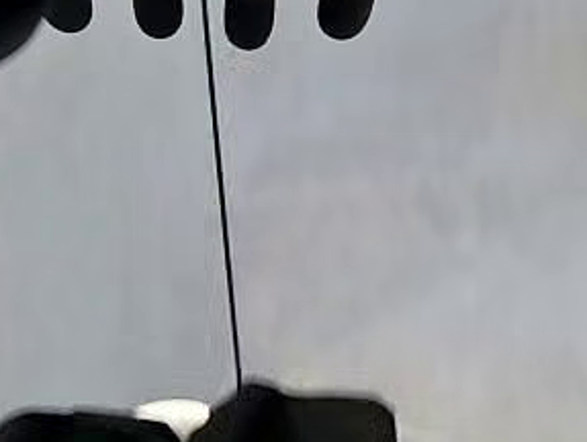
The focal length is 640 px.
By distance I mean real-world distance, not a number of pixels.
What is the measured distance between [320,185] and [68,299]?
365 mm

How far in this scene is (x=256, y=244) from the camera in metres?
0.577

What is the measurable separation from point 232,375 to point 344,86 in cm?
28.6

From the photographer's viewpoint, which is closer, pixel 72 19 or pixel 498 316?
pixel 72 19

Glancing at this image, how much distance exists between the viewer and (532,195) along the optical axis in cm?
45.3

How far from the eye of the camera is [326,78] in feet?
1.713

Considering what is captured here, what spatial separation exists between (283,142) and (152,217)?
0.571 ft

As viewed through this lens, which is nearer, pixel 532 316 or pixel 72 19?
pixel 72 19

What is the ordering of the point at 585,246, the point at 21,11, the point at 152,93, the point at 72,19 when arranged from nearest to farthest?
the point at 21,11, the point at 72,19, the point at 585,246, the point at 152,93

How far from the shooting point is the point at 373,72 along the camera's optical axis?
0.499m

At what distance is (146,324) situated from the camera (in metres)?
0.664

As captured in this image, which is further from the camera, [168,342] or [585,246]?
[168,342]

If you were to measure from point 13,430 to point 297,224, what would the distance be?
0.344 m

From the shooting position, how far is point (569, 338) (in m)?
0.452

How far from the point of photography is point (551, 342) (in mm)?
458

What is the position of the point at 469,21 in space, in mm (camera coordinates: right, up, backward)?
(118, 137, -459)

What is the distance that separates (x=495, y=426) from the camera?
484 millimetres

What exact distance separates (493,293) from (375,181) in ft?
0.383

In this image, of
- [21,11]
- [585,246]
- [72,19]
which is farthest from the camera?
[585,246]

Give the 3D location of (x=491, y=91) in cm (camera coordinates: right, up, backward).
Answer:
(13.2, 8.9, -45.7)

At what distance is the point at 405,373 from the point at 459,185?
5.94 inches

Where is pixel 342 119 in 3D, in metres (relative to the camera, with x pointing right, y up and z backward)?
(0.037, 0.081, -0.518)

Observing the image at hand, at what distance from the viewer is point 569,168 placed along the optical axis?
17.28 inches
